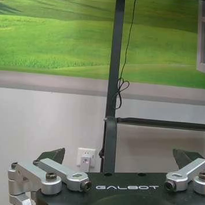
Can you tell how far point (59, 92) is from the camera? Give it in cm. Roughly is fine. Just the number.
111
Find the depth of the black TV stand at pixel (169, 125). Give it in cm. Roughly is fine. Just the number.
81
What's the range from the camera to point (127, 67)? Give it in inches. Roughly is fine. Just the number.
44
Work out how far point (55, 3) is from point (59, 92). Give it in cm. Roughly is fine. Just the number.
45
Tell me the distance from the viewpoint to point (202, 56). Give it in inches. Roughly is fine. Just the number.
45
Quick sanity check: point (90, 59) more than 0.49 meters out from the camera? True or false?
true
